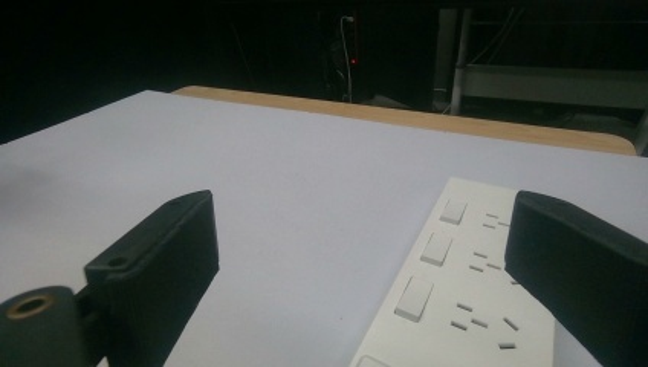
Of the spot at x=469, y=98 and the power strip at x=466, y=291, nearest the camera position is the power strip at x=466, y=291.
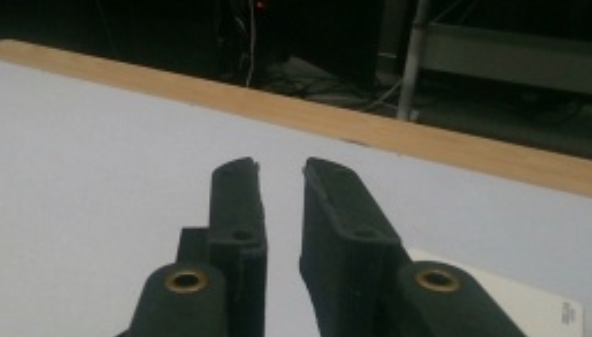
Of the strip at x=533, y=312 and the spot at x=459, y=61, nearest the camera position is the strip at x=533, y=312.
